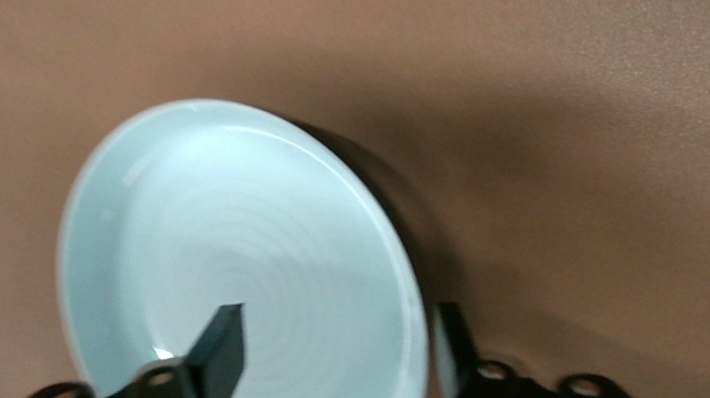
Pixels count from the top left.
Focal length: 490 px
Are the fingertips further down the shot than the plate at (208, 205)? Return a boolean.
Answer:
True.
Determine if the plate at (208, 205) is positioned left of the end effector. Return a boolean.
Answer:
true
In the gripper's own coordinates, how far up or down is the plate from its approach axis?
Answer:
Around 2.6 cm up, I think.
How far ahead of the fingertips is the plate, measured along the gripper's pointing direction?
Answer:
Estimated 6.3 cm.
